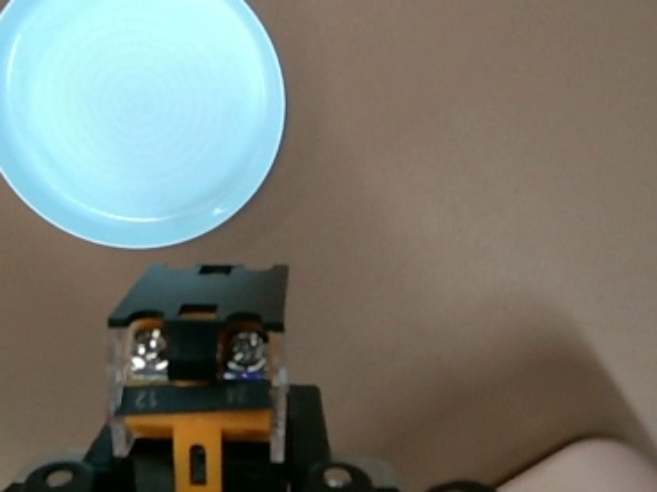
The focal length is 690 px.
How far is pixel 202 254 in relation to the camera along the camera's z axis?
47.1 centimetres

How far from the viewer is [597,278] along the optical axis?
0.526 metres

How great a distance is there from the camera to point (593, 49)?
45.8 centimetres

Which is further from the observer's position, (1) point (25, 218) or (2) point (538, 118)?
(2) point (538, 118)

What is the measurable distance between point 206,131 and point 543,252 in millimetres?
255

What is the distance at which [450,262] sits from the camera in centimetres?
50.3

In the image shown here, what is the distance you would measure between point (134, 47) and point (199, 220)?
117 mm

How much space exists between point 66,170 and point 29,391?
172 mm

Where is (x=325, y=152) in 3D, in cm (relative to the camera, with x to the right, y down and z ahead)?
(-0.2, -6.2, 45.7)

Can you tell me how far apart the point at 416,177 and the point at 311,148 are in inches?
2.96

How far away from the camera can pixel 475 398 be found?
1.806 ft

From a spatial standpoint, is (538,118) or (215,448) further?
(538,118)

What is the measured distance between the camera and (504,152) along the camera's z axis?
0.477m

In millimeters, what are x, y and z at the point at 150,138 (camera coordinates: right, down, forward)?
(-114, -69, 431)

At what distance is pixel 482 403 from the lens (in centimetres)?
55.3

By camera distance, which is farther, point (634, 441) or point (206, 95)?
point (634, 441)

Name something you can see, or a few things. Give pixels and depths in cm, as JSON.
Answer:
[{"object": "blue plate", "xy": [134, 97], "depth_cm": 42.1}, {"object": "switch", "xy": [199, 380], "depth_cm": 11.8}]

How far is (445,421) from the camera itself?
1.820ft
